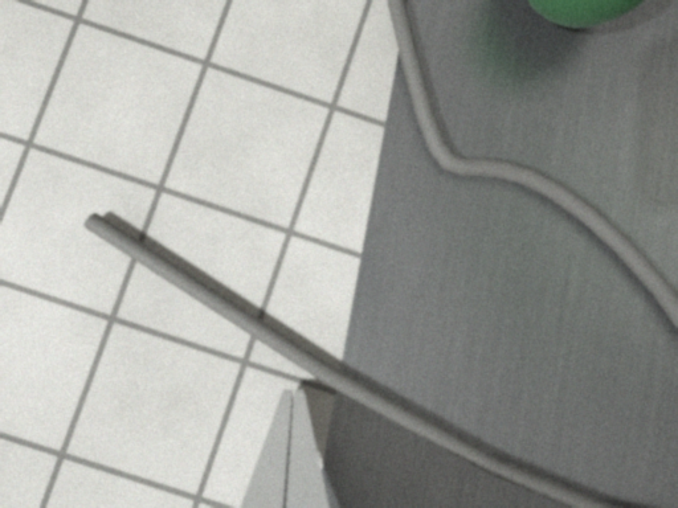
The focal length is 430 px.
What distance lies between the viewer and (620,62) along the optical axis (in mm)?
136

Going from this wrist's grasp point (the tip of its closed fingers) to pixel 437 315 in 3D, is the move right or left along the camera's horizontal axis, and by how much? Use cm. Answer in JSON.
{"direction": "right", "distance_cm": 4.2}

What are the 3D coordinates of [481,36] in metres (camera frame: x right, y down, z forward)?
(0.044, -0.067, 0.135)

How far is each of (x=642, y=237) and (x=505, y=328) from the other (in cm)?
5.1

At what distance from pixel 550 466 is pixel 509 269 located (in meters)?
0.059

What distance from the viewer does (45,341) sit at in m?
0.124

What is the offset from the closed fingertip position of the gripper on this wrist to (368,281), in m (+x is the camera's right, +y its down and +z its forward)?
(0.021, -0.031, 0.007)

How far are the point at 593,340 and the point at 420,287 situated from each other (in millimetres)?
55

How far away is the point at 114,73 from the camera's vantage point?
130 mm

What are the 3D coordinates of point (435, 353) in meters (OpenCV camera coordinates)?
(0.028, 0.030, 0.128)

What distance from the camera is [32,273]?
125 mm

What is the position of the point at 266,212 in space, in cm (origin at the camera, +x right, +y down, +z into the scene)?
(-2.1, -1.2, 12.9)

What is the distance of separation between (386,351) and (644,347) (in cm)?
7.8

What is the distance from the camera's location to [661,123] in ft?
0.444

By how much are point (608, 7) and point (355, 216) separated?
85 mm

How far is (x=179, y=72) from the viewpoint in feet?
0.428

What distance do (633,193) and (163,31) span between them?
5.97 inches

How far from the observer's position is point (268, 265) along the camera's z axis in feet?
0.421

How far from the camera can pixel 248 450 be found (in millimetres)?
125

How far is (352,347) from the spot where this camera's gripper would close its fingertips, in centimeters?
2.1

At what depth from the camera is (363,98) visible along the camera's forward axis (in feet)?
0.434
